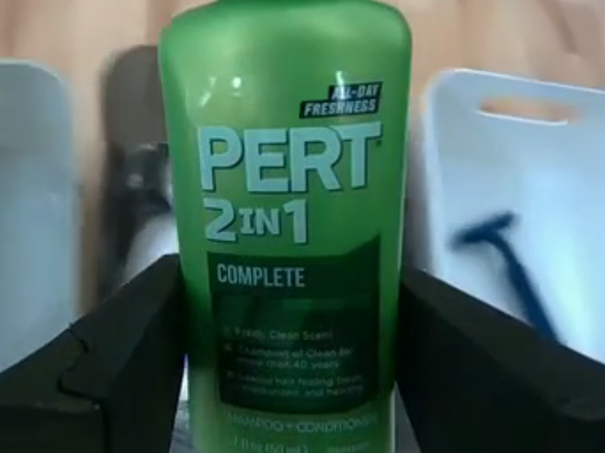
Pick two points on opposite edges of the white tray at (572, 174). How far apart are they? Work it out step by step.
True span: about 12.8 cm
Edge pixels: (551, 318), (588, 89)
Span in the image = sqrt((588 - 551)^2 + (318 - 89)^2) = 232 px
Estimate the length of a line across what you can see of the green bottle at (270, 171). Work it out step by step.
True span: about 3.4 cm
Edge pixels: (174, 171), (404, 171)
Span in the image = 404 - 174 = 230 px
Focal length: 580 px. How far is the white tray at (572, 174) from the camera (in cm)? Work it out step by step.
Depth = focal length * true span / span in the image = 580 * 12.8 / 232 = 32.0 cm
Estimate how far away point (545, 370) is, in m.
0.064
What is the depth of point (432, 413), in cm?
8.4
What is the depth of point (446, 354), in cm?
7.9
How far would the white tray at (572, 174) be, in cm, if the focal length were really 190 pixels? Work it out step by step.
Depth = focal length * true span / span in the image = 190 * 12.8 / 232 = 10.5 cm
